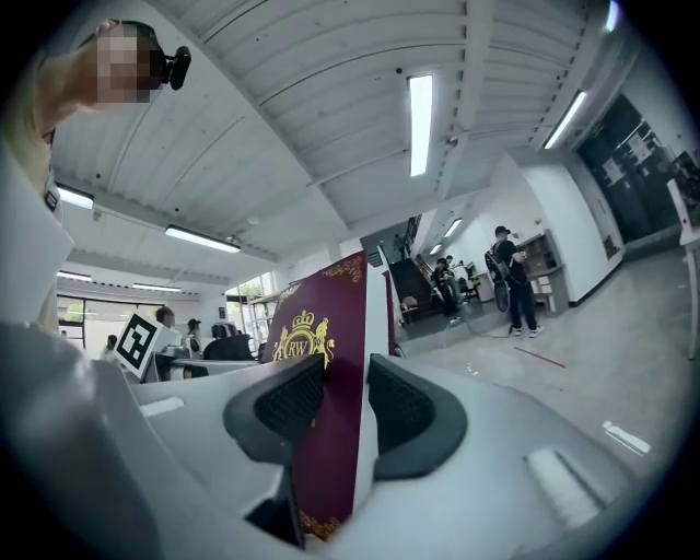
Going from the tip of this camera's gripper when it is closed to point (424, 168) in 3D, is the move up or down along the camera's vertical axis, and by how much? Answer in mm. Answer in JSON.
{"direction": "up", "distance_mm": 1327}

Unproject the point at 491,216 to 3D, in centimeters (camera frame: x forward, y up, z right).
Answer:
(289.2, 129.0, 326.2)

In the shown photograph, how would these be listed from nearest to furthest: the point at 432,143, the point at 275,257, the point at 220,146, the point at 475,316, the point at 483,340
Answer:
1. the point at 220,146
2. the point at 432,143
3. the point at 483,340
4. the point at 475,316
5. the point at 275,257

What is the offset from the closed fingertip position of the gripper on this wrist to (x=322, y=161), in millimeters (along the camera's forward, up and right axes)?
(1687, 1426, -278)

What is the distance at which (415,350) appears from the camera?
280.9 centimetres

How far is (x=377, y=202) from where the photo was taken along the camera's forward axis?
2948mm

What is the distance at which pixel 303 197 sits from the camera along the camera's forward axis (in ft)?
7.638

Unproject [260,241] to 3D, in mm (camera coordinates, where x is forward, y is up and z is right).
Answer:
(3127, 660, -1715)

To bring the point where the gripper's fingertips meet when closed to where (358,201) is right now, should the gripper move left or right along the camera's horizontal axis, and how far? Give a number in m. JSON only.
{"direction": "right", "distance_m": 0.231}

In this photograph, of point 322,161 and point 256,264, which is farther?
point 256,264

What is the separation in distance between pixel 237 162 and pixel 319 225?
1.938 metres

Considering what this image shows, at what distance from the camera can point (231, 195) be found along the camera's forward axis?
1.821 meters

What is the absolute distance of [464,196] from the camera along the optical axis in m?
2.796

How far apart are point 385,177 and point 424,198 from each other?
4.057 feet

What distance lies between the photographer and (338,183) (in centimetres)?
223.5

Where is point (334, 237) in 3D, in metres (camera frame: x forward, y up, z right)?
(3.548, 0.779, -0.247)

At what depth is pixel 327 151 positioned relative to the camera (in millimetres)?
1672

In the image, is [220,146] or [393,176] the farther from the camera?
[393,176]

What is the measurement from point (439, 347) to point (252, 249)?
164.19 inches

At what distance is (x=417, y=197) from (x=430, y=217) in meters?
0.998

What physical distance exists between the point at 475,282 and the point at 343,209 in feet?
12.762

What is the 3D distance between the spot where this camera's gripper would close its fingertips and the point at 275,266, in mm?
4432

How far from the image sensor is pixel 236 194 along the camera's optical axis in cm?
183.8

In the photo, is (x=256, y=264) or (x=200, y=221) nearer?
(x=200, y=221)

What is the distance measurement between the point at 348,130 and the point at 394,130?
0.554 m

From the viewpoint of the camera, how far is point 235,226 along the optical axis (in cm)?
244.9

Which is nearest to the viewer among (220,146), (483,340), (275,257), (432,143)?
(220,146)
